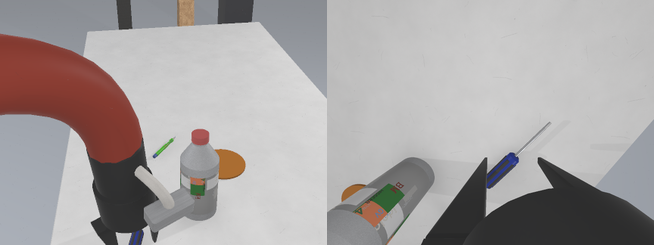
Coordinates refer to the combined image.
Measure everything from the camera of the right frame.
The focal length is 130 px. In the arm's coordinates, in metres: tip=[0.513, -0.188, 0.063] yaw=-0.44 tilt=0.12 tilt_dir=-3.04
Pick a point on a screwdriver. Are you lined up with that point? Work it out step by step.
Screwdriver: pixel (508, 163)
Spot straight below the gripper: (510, 142)
Gap right in the picture ≈ -0.002 m
Gap up in the picture ≈ -0.023 m
Picture right, in the arm's axes = (cos(yaw), sin(yaw)) = (cos(-0.44), sin(-0.44)) = (0.905, -0.426)
Picture up, in the arm's axes = (-sin(yaw), cos(yaw)) = (0.426, 0.905)
Move = gap right × picture right + gap up × picture up = -0.002 × (0.905, -0.426) + (-0.023) × (0.426, 0.905) = (-0.012, -0.020) m
Target = tip + move = (0.513, -0.188) + (-0.012, -0.020) = (0.501, -0.208) m
Distance to move = √((-0.012)² + (-0.020)²) = 0.023 m
Lined up (within 0.02 m)? 0.023 ≥ 0.02, so no
